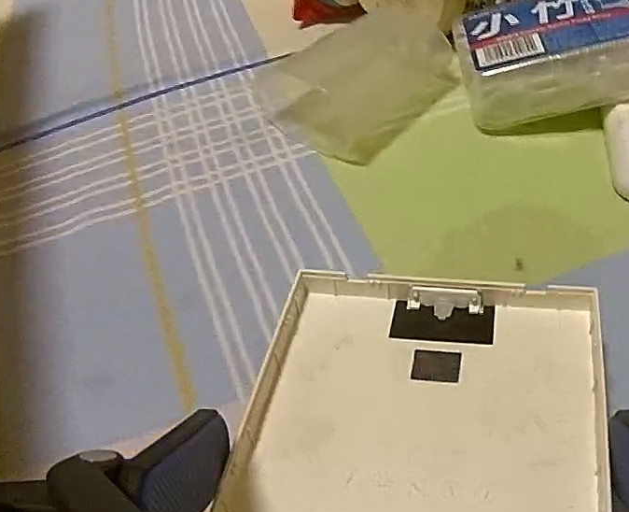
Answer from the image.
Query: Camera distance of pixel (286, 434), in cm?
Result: 16.1 cm
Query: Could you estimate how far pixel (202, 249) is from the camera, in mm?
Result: 254 mm
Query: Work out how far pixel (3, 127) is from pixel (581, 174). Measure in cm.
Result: 27.2 cm
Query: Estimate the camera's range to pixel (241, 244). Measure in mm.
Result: 254 mm
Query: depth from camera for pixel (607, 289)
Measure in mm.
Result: 221 mm
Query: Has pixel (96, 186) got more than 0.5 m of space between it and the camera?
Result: no
